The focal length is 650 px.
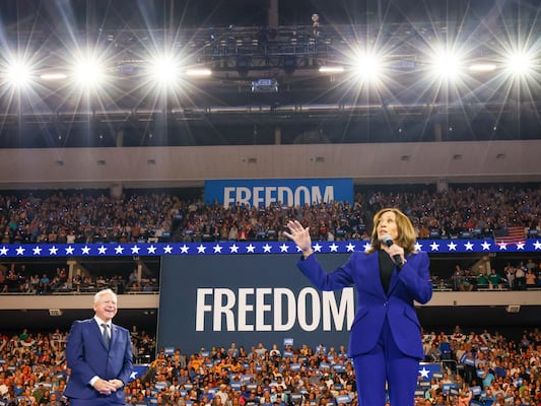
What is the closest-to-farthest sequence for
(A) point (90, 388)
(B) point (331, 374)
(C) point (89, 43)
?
(A) point (90, 388) < (B) point (331, 374) < (C) point (89, 43)

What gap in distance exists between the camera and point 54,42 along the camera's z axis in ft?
66.3

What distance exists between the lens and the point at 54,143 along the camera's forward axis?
90.1ft

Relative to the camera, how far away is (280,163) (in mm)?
27545

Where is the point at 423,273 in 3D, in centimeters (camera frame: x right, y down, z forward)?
(86, 40, 367)

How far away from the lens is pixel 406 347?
134 inches

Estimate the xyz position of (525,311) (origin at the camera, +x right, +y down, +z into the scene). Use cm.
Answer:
(874, 371, 2237)

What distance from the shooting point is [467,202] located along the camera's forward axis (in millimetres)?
25673

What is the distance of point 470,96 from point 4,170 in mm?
19509

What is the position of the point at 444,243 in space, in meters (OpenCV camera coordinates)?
(5.79, 1.34, 21.76)

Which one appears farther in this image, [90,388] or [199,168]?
[199,168]

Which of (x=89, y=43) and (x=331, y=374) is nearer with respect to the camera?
(x=331, y=374)

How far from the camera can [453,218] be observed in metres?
24.1

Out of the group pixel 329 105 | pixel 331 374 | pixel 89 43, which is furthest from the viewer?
pixel 329 105

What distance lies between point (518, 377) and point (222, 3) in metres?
14.2

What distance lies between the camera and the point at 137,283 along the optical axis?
22940 mm

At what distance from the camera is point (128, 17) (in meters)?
20.0

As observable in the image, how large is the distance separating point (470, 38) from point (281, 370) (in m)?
11.3

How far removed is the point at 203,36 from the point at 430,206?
11.3 metres

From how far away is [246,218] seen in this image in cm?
2507

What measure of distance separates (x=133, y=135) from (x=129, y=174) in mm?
1720

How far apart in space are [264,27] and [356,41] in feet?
9.33

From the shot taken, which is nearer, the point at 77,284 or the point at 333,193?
the point at 77,284
